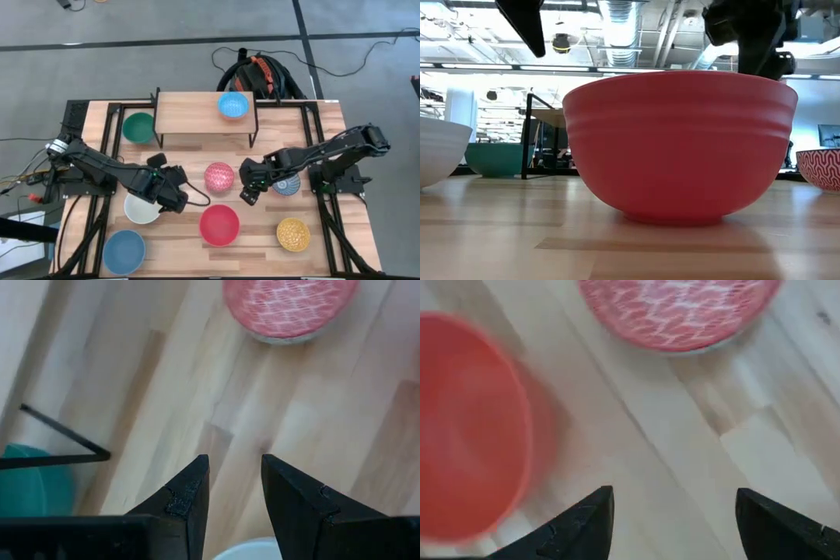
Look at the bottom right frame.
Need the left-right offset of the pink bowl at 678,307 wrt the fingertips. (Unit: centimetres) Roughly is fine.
right by 1
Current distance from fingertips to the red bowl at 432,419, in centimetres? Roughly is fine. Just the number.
24
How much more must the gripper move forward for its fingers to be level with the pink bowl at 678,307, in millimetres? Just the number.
143
